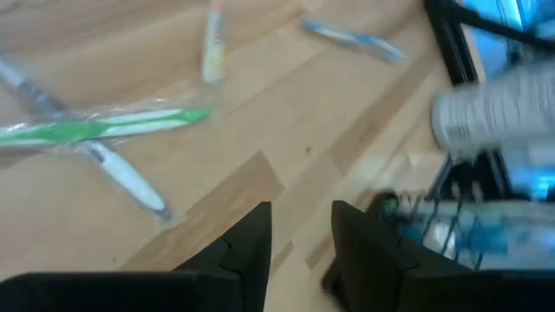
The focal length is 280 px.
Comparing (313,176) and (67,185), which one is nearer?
(67,185)

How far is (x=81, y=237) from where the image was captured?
0.176 m

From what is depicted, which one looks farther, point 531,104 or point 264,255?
point 531,104

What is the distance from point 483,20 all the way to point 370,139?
308 millimetres

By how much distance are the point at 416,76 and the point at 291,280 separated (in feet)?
1.229

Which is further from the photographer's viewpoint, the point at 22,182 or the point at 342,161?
the point at 342,161

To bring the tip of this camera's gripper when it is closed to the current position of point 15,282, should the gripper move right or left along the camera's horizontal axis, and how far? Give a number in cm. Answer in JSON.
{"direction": "left", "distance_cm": 4.2}

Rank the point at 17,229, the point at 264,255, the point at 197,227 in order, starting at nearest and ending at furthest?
the point at 264,255 → the point at 17,229 → the point at 197,227

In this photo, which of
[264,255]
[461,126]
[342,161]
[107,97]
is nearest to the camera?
[264,255]

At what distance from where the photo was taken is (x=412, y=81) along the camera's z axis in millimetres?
442

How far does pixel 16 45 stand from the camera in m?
0.165

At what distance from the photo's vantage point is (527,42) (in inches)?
16.90

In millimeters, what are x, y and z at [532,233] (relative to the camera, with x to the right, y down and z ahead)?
(221, 65, 242)

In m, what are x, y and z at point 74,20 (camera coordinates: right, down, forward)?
(-0.135, -0.091, 0.183)

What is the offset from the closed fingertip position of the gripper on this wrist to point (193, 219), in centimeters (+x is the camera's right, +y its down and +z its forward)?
(-7.7, 2.9, 11.0)

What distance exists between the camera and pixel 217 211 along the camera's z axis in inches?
9.12

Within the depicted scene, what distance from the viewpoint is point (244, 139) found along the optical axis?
253 mm

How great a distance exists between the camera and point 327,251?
30.3 centimetres

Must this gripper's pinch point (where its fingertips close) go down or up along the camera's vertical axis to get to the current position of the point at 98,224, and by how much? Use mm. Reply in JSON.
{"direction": "down", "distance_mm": 24}

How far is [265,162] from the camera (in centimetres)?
26.4

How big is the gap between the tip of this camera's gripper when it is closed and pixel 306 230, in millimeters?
187

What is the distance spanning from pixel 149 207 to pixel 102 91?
3.38 inches

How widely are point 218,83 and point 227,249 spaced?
0.200 meters

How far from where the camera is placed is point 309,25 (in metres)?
0.307

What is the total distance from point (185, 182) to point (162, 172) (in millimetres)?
19

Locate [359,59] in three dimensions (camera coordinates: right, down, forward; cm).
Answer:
(10.4, -12.9, 36.4)
